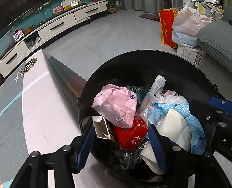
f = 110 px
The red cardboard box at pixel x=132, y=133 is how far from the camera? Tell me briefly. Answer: The camera is 164 mm from the red cardboard box at pixel x=132, y=133.
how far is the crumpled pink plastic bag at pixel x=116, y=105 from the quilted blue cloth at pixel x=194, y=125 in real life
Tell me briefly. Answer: They're about 121 mm apart.
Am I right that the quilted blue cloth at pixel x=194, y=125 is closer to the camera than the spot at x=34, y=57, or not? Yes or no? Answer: Yes
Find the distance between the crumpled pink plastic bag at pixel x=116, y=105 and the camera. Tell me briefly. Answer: The depth is 156 mm.
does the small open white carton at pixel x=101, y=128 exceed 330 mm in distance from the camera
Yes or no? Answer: No
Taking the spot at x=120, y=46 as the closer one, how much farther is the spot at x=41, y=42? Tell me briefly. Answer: 282 mm.
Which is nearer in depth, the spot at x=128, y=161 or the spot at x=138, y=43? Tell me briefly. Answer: That would be the spot at x=128, y=161.
